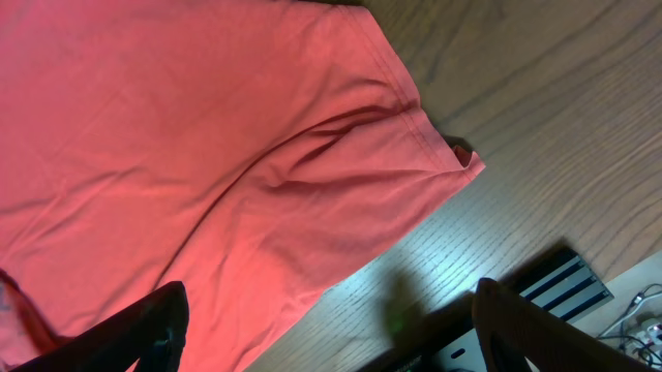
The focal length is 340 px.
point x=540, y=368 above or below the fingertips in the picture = Below.
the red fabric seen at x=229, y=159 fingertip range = 10 inches.
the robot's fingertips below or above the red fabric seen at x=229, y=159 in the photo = Below.
